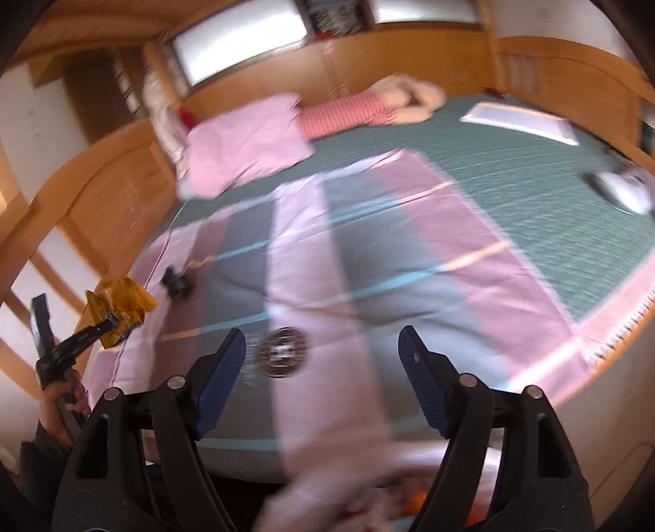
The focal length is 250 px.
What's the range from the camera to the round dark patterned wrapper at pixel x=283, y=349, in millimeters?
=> It's about 341 mm away.
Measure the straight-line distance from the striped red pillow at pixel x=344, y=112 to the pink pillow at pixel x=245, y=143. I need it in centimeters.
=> Close to 43.7 cm.
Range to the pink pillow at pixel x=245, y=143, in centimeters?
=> The camera is 86.0 cm from the pink pillow at pixel x=245, y=143.
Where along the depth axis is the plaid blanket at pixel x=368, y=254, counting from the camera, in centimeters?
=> The plaid blanket at pixel x=368, y=254 sits about 42.4 cm away.
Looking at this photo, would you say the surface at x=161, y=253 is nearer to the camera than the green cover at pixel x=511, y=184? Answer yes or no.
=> No
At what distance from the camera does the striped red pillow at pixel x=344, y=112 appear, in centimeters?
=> About 93.5 cm from the camera.
